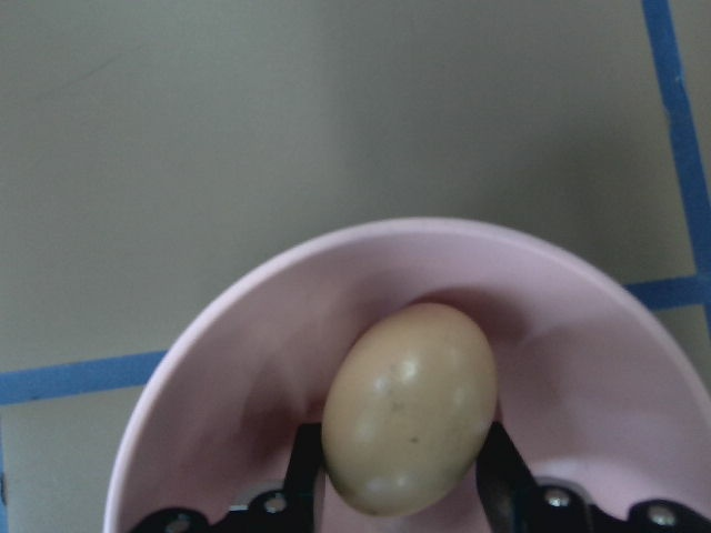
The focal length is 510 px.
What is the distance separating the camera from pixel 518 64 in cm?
17.9

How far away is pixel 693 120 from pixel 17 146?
0.23 metres

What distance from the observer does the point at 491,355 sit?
0.14 m

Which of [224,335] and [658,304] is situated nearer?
[224,335]

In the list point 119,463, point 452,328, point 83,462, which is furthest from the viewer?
point 83,462

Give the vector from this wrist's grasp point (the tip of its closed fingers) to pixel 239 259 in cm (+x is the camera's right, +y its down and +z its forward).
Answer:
(-5.2, -6.1, 0.8)

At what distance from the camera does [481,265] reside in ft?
0.45

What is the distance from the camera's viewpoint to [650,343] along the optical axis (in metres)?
0.14

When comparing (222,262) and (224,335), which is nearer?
(224,335)

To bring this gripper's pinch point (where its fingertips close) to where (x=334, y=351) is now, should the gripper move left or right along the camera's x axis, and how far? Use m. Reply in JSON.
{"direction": "left", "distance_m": 0.020}

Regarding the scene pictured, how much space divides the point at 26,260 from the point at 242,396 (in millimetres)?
87

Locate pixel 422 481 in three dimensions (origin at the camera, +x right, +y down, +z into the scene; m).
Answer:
(0.016, 0.056, 0.132)

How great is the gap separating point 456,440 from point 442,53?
0.13 meters

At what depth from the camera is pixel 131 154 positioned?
17.0 cm

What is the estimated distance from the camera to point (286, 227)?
17.0cm

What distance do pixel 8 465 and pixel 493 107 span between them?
0.20 meters

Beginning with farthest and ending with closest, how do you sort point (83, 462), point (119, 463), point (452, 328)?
point (83, 462) > point (452, 328) > point (119, 463)

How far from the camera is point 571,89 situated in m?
0.18

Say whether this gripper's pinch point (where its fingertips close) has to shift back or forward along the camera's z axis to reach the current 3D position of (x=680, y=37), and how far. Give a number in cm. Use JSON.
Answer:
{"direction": "forward", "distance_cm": 2.1}

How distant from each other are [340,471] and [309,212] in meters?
0.08

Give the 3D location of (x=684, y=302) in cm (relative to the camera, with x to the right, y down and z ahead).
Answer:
(11.0, 1.3, 17.3)

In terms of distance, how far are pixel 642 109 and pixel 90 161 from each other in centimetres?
18.9

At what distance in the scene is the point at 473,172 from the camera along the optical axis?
0.17 metres

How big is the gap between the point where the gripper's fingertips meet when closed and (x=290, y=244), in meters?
0.07

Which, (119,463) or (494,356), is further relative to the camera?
(494,356)

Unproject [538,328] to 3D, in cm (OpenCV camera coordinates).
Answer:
(5.2, 1.8, 15.0)

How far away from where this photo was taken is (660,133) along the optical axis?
0.586 ft
